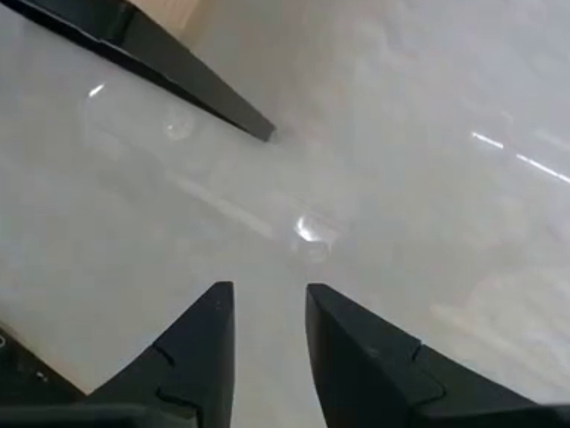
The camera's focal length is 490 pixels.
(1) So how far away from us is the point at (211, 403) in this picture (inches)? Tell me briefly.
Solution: Close to 2.5 inches.
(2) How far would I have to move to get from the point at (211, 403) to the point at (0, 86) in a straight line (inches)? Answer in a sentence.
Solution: That's roughly 13.6 inches.
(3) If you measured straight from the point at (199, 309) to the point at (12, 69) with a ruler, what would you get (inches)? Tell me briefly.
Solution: Somewhere around 12.6 inches.
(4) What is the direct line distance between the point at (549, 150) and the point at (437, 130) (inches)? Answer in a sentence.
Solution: The distance is about 2.2 inches.
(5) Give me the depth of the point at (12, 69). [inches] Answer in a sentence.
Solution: It's 12.8 inches away.
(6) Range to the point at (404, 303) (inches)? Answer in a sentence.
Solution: The camera is 10.9 inches from the point at (404, 303).
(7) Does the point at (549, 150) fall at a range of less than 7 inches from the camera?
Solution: no
